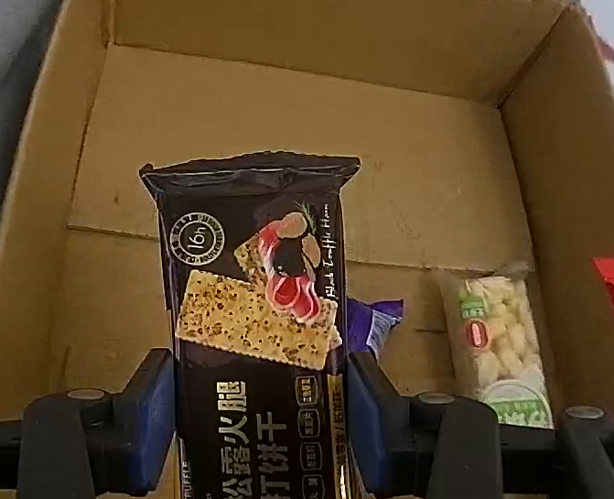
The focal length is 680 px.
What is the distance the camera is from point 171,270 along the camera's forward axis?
5.94 inches

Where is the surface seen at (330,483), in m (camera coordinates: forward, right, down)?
(0.140, 0.005, 0.050)

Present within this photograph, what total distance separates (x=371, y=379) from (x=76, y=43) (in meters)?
0.256

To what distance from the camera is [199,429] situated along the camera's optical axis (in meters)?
0.140

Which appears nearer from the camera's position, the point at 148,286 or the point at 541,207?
the point at 148,286

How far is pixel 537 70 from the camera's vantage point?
407 mm

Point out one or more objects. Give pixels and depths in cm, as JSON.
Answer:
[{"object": "cardboard box", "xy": [566, 103], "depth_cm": 37.8}, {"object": "black cracker packet", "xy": [260, 322], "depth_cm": 14.7}]

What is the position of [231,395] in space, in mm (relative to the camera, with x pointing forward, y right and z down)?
(142, -16, 31)

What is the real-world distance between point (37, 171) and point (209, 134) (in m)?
0.142

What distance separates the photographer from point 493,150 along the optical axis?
433 millimetres

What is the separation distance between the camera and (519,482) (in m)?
0.097

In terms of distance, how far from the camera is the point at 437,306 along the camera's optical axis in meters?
0.369

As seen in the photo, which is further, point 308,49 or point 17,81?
point 308,49

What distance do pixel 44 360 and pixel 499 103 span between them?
1.098 feet

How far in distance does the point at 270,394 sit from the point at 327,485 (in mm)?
23

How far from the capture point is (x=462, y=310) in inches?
13.49

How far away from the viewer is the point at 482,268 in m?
0.386
